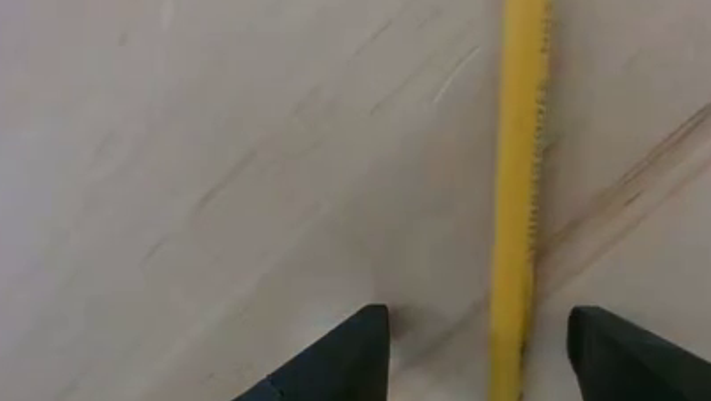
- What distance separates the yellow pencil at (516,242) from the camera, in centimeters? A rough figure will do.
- I'd say 9 cm.
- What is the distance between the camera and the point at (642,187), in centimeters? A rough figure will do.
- It's about 9 cm away.
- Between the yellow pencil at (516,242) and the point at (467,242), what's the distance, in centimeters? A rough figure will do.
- Close to 1 cm.
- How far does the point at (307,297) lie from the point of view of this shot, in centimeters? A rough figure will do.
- Its depth is about 11 cm.
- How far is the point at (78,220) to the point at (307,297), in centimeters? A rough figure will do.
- Roughly 4 cm in a straight line.
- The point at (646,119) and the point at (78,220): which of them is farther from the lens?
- The more distant is the point at (78,220).
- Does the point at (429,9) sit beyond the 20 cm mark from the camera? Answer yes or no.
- no
